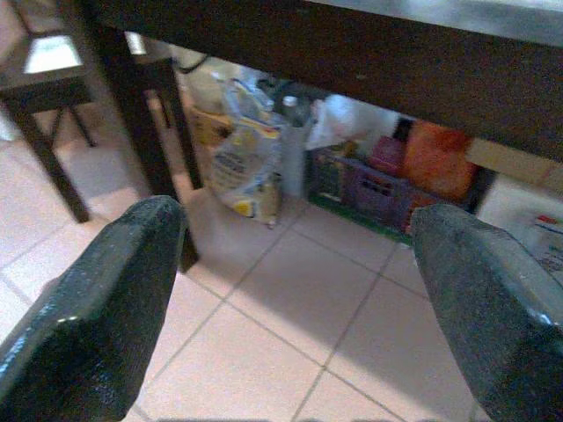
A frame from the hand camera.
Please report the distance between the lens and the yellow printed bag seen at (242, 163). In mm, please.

920

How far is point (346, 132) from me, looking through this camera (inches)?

36

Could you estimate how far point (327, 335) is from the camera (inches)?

31

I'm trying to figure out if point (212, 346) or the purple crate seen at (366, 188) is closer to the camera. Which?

point (212, 346)

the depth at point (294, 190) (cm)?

105

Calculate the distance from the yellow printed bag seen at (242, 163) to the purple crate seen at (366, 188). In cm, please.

33

